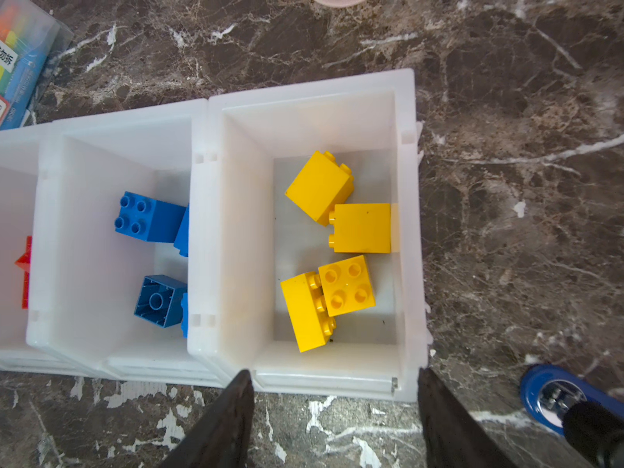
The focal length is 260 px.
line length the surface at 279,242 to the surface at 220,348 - 3.7 inches
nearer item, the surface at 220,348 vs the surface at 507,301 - the surface at 220,348
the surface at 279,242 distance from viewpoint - 8.9 inches
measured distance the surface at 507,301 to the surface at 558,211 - 2.8 inches
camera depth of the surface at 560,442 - 6.5 inches
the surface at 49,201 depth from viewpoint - 7.6 inches
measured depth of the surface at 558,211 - 6.8 inches
